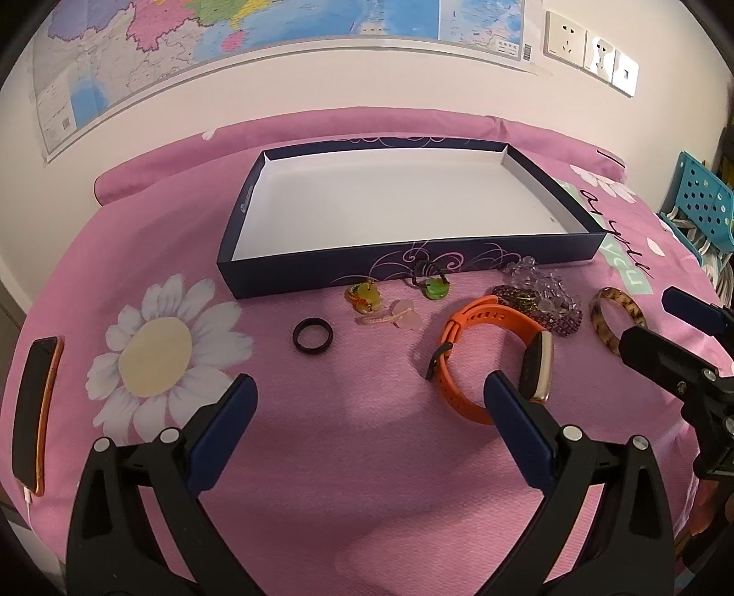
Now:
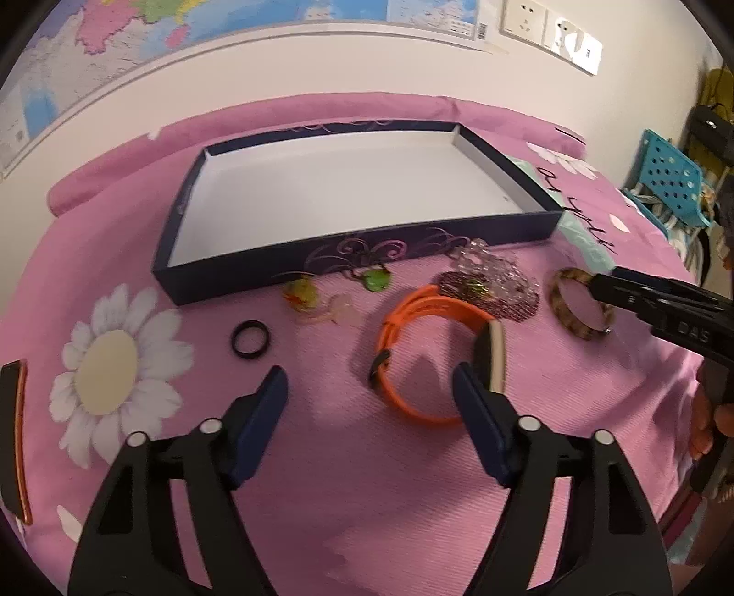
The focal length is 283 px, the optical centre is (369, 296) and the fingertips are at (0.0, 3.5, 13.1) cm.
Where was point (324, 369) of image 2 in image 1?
[385, 368]
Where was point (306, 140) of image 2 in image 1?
[364, 152]
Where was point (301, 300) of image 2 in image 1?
[366, 302]
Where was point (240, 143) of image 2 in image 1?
[298, 150]
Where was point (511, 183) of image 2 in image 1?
[556, 204]
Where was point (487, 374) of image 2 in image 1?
[535, 381]
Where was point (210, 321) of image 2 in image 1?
[272, 316]
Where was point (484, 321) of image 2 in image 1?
[536, 331]
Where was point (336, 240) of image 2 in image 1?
[400, 249]
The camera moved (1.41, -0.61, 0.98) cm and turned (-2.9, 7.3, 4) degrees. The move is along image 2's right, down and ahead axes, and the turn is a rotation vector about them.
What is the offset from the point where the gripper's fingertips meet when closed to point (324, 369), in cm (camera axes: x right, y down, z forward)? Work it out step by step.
Match in image 1: (385, 368)
Lens distortion: too large to triangulate
Depth by eye ≈ 13.1 cm
Right of the camera = (x − centre x) × depth ÷ focal length = (324 − 369) × 13.1 ÷ 283 = -2.1 cm
Down from the camera = (y − centre y) × depth ÷ focal length = (369 − 296) × 13.1 ÷ 283 = 3.4 cm
From the fingertips = (right, down, depth) − fingertips = (-2.1, 3.4, 13.1) − (0.0, 3.5, 13.1) = (-2.1, -0.1, 0.0) cm
Between the fingers? maybe
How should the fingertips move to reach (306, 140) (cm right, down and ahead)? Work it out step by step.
Match in image 1: (364, 152)
Lens distortion: too large to triangulate
Depth by eye ≈ 25.6 cm
Right of the camera ≈ -6.6 cm
Down from the camera ≈ -16.2 cm
From the fingertips = (right, down, depth) − fingertips = (-6.6, -16.2, 25.6) − (0.0, 3.5, 13.1) = (-6.6, -19.7, 12.5) cm
Between the fingers? no
